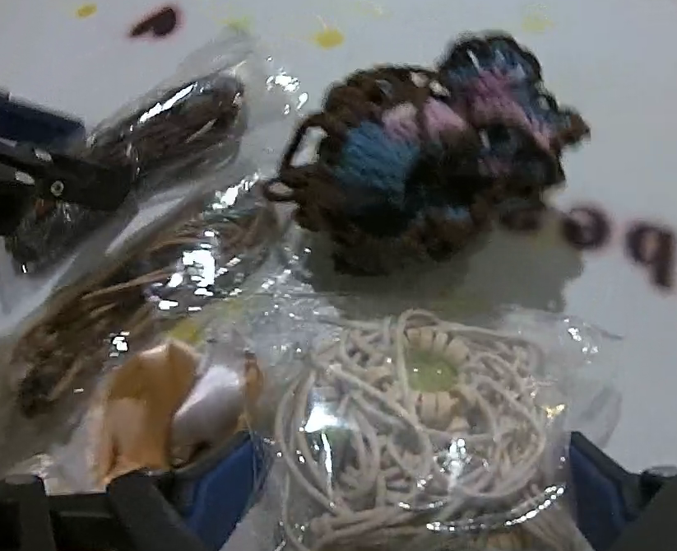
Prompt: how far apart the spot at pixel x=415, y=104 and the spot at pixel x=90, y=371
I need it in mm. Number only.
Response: 145

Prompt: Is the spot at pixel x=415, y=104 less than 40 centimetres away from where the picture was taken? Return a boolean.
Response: true

